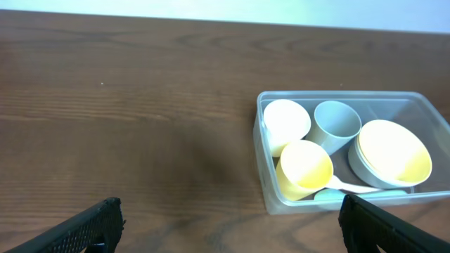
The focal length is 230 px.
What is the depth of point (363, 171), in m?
0.379
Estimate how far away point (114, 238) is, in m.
0.093
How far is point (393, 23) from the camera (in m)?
0.686
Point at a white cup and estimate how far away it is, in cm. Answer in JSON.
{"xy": [286, 116], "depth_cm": 37.4}
